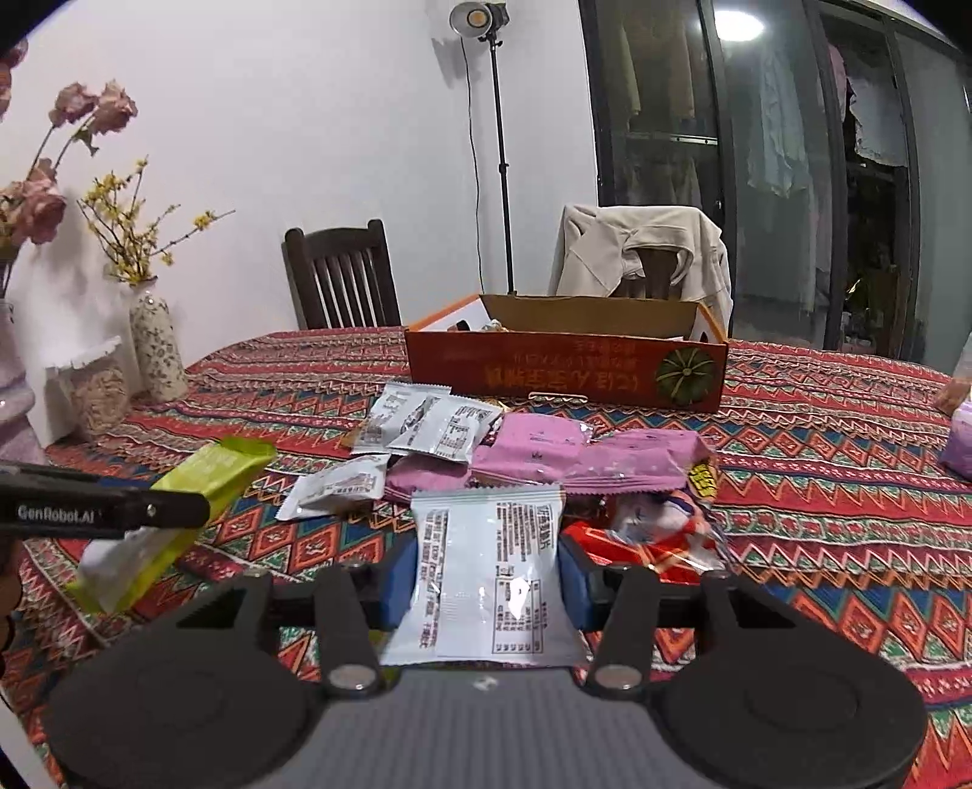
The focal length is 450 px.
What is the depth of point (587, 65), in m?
1.427
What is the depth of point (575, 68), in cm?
142.6
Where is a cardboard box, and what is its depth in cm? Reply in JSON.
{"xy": [626, 352], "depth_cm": 39.3}
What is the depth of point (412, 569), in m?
0.125
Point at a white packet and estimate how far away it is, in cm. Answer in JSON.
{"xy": [339, 488], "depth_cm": 29.1}
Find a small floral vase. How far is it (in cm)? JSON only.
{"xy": [160, 363], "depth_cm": 53.2}
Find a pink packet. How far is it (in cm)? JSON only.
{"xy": [417, 472], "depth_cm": 30.3}
